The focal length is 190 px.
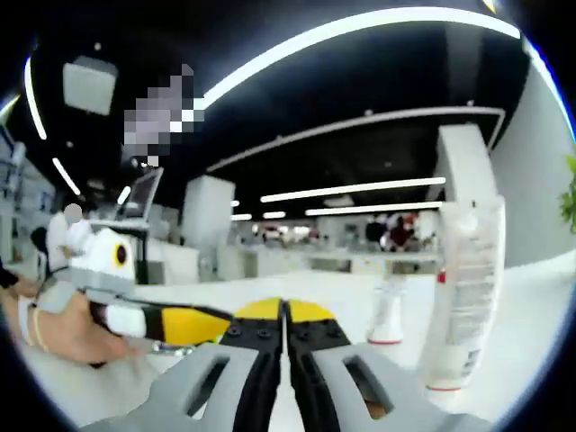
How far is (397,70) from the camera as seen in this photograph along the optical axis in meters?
1.451

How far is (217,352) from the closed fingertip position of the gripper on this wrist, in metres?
0.083

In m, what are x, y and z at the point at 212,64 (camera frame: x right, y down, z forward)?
(-0.903, -1.873, 1.699)

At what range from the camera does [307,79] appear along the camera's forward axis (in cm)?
196.5

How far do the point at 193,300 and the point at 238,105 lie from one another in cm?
291.2

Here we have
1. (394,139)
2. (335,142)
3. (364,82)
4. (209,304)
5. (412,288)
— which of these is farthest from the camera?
(335,142)

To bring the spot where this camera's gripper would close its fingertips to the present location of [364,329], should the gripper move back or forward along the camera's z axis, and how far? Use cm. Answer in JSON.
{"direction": "forward", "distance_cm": 15.4}

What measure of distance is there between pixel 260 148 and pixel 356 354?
3577 millimetres

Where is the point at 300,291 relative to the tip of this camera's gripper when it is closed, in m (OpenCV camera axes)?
(0.037, 0.197, 0.474)

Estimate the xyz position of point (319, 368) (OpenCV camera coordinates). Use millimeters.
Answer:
(11, 48, 46)

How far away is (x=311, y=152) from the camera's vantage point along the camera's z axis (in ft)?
11.483

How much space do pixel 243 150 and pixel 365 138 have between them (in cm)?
238.1

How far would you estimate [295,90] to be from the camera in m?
2.178

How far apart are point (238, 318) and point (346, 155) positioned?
145.84 inches

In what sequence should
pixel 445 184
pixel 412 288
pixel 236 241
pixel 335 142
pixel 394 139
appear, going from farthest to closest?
1. pixel 236 241
2. pixel 335 142
3. pixel 394 139
4. pixel 445 184
5. pixel 412 288

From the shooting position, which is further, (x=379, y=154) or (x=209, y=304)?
(x=379, y=154)

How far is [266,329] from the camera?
7.1 cm

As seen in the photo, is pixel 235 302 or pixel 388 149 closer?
pixel 235 302

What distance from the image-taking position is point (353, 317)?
349 mm

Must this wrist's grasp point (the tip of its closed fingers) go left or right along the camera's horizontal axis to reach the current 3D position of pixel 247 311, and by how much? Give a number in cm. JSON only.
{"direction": "left", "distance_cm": 3.1}

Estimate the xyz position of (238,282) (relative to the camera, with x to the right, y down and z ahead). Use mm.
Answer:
(-182, 256, 688)

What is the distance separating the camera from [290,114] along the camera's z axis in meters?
2.661

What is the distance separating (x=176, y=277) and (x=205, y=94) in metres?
2.151

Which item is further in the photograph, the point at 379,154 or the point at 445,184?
the point at 379,154

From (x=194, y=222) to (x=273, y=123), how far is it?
2865 millimetres

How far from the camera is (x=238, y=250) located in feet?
11.722

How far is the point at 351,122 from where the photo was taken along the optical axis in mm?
2409
